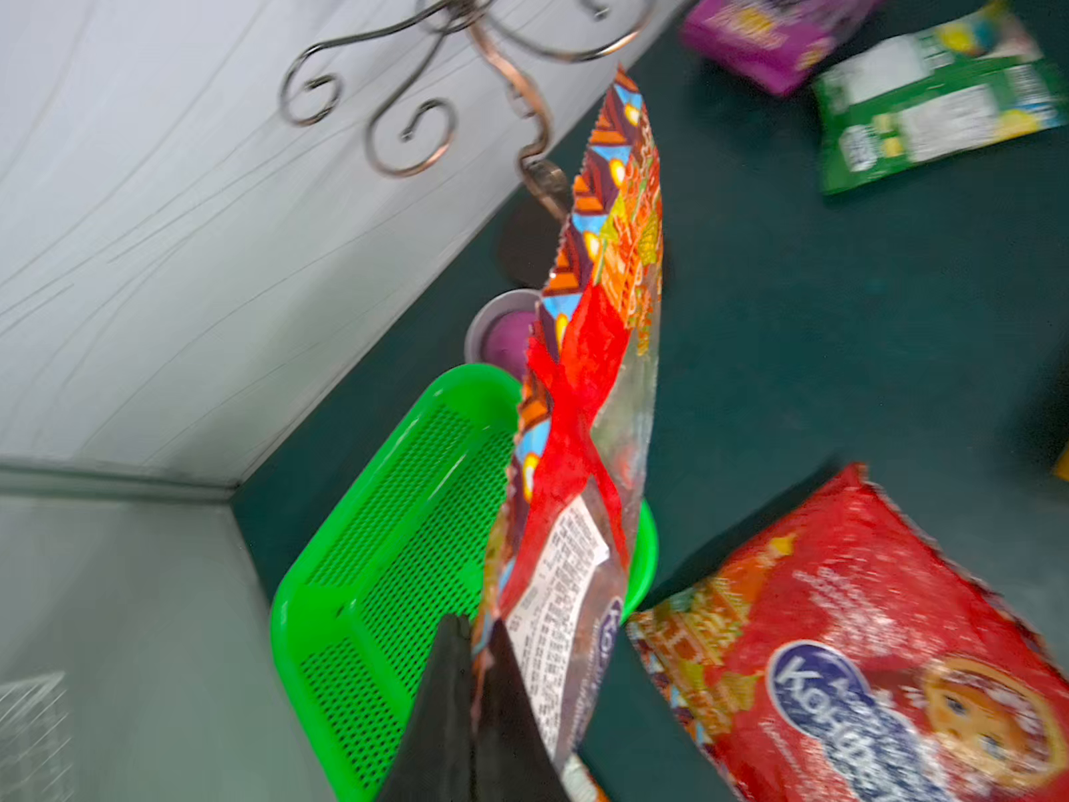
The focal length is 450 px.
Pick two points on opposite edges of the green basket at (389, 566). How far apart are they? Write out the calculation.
True size ≈ 40.5 cm
Opposite edges: (305, 731), (500, 370)
Size in pixels = sqrt((500 - 305)^2 + (731 - 370)^2) = 410 px
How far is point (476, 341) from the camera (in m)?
0.496
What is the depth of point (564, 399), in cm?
9.7
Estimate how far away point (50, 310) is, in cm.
37.1
